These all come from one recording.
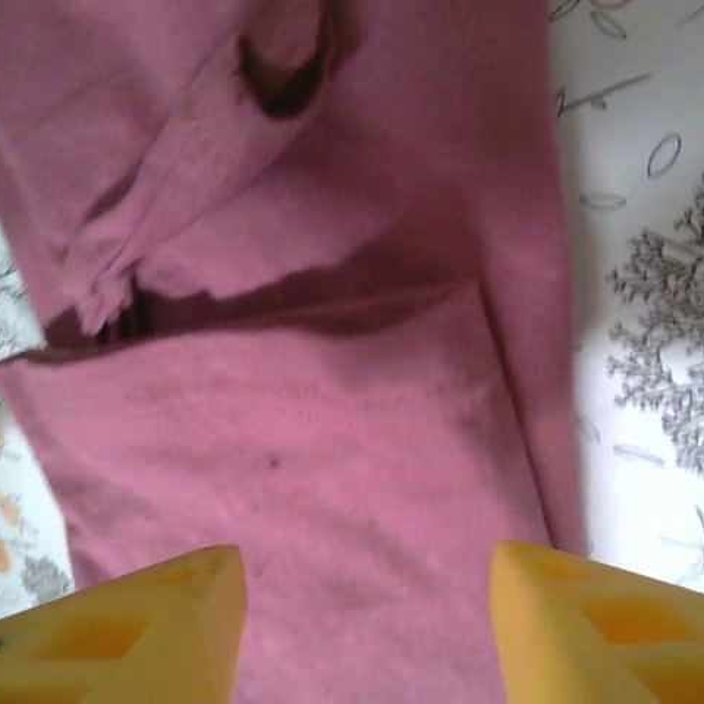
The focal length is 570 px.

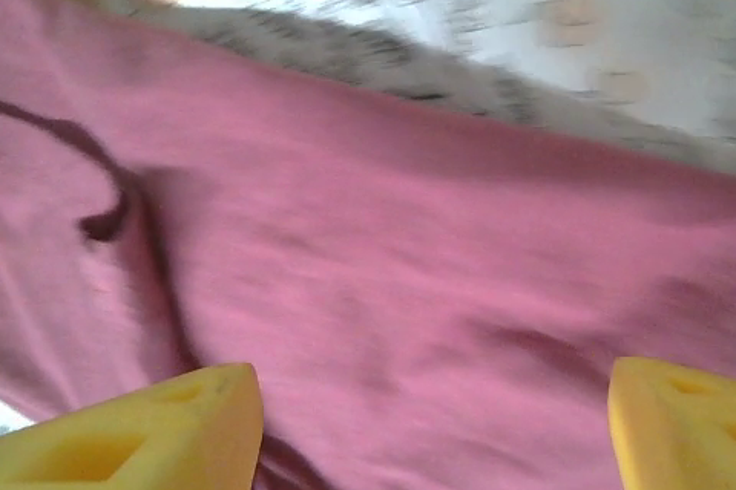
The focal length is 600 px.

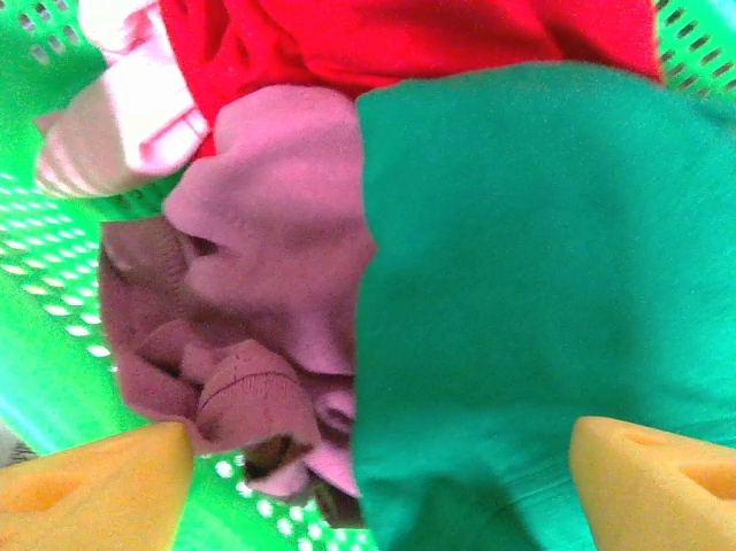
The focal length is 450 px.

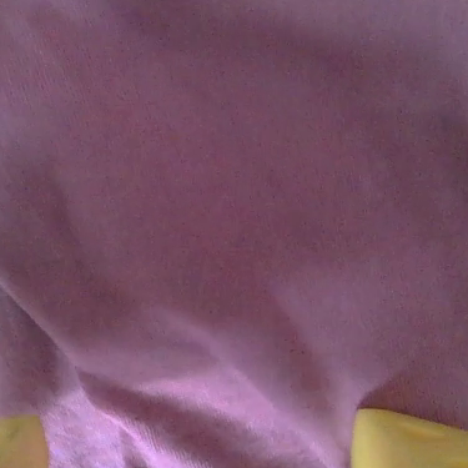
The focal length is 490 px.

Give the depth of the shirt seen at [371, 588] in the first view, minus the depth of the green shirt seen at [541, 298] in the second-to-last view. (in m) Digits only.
0.047

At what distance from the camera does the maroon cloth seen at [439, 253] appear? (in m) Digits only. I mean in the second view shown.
0.147

